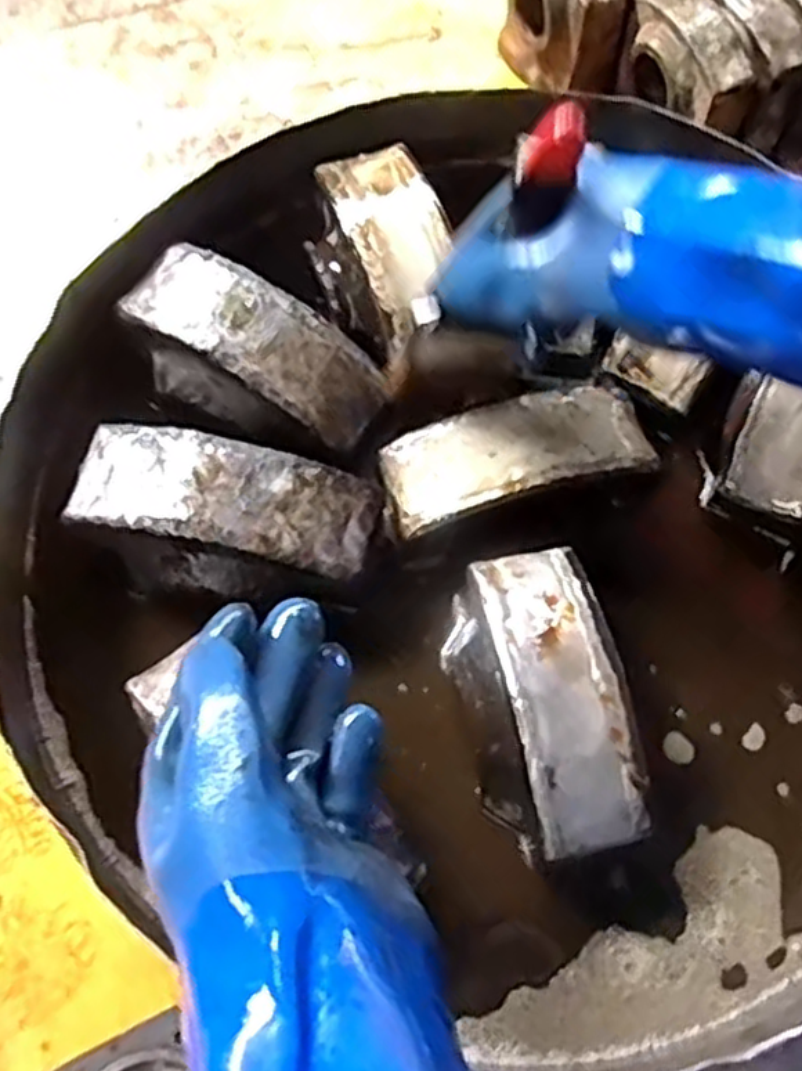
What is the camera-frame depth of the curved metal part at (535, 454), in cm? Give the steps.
Opposite edges: (386, 493), (638, 421)
Actual span across the view ≈ 15.4 cm
Apparent span = √((638 - 386)² + (493 - 421)²) = 262 px
Focal length ≈ 930 px
Distance = focal length × actual span / apparent span = 930 × 15.4 / 262 = 54.7 cm
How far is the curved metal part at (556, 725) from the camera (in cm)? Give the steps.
Opposite edges: (500, 556), (589, 855)
Actual span across the view ≈ 16.7 cm
Apparent span = √((589 - 500)² + (855 - 556)²) = 312 px
Distance = focal length × actual span / apparent span = 930 × 16.7 / 312 = 49.8 cm
